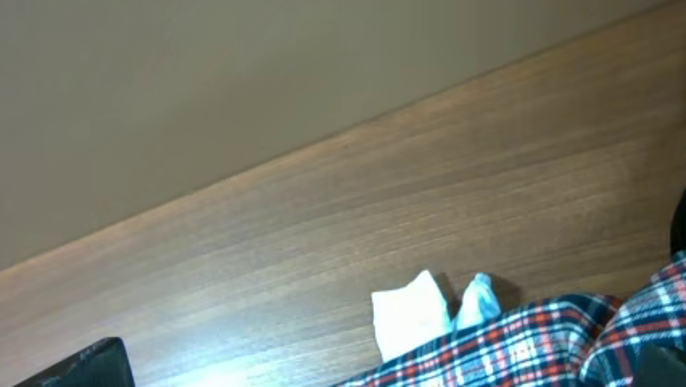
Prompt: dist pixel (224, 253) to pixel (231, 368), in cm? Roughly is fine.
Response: The Euclidean distance from pixel (224, 253) to pixel (231, 368) measures 13cm.

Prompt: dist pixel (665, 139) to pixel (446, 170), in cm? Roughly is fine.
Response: The Euclidean distance from pixel (665, 139) to pixel (446, 170) measures 21cm.

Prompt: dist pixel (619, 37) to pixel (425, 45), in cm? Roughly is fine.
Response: The Euclidean distance from pixel (619, 37) to pixel (425, 45) measures 20cm.

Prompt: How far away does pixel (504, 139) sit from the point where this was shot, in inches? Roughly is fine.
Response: Pixel (504, 139) sits 21in from the camera.

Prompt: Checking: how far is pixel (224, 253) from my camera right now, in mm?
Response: In camera coordinates, pixel (224, 253) has a depth of 643mm.

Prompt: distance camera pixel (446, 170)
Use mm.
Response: The z-distance from the camera to pixel (446, 170) is 543mm.

